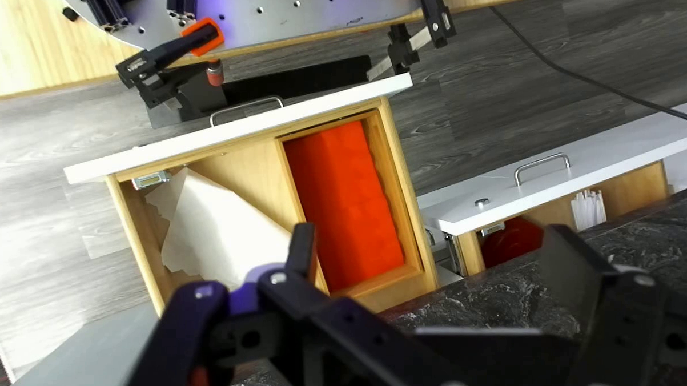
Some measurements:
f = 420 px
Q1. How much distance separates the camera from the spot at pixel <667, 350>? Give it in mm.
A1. 108 mm from the camera.

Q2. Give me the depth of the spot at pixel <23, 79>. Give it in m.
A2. I'd say 0.46 m.

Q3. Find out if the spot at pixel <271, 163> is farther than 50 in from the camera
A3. no

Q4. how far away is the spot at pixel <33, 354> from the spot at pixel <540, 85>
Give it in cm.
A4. 188 cm or so.

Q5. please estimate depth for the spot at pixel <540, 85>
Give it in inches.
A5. The depth is 61 in.

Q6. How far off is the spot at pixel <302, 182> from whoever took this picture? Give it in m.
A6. Estimated at 0.64 m.

